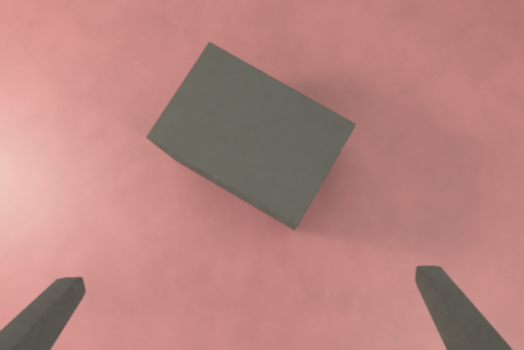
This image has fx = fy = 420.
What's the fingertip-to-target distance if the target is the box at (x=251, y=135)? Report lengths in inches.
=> 6.5
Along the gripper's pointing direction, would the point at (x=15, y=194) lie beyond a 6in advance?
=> Yes
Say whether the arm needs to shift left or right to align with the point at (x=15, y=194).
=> left
